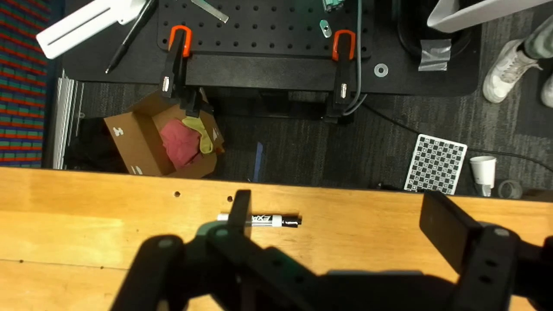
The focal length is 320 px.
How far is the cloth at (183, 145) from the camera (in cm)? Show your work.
True size ~ 18.0 cm
Edge pixels: (171, 120), (192, 162)
Apparent size = sqrt((192 - 171)**2 + (162 - 120)**2) = 47 px
Depth = focal length * true size / apparent size = 320 * 18.0 / 47 = 122.6 cm
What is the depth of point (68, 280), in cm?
48.5
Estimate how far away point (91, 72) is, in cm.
47.1
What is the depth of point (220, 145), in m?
1.239
